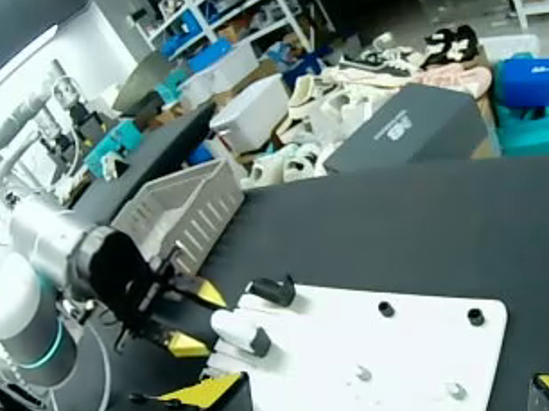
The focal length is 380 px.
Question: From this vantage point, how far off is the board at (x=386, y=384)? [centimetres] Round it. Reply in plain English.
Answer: The board at (x=386, y=384) sits 26 centimetres from the camera.

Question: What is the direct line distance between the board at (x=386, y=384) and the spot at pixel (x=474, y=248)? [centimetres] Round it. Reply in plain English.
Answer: The Euclidean distance from the board at (x=386, y=384) to the spot at pixel (x=474, y=248) measures 15 centimetres.

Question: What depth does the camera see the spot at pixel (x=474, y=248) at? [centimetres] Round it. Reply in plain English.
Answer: From the viewpoint of this photo, the spot at pixel (x=474, y=248) is 30 centimetres away.

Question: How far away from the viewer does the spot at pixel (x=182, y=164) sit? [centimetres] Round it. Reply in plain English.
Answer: The camera is separated from the spot at pixel (x=182, y=164) by 156 centimetres.

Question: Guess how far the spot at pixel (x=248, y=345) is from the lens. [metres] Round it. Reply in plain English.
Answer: From the lens, the spot at pixel (x=248, y=345) is about 0.34 metres away.

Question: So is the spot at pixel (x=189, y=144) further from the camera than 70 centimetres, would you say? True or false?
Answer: true

